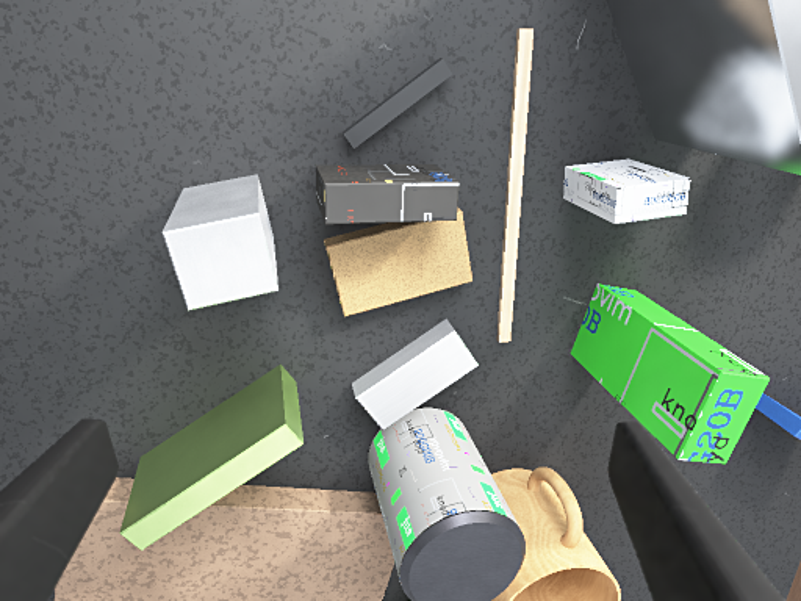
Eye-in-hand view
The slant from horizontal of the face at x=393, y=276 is 0 degrees.
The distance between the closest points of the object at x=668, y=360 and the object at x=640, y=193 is 6 centimeters.
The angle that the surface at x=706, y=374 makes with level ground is 90 degrees.
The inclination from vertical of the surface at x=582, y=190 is 0 degrees.
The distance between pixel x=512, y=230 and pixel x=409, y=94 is 11 centimeters.
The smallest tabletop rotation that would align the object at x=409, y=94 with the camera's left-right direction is 34 degrees.
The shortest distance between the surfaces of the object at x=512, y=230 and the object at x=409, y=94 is 4 centimeters.
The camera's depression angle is 63 degrees.
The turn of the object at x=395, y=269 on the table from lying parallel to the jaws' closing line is 11 degrees.
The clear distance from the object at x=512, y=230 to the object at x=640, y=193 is 3 centimeters.
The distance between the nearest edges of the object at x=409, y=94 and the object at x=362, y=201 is 1 centimeter.
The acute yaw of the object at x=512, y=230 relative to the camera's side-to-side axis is 90 degrees.
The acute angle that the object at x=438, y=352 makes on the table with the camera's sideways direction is 32 degrees.
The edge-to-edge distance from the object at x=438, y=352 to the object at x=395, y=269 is 3 centimeters.
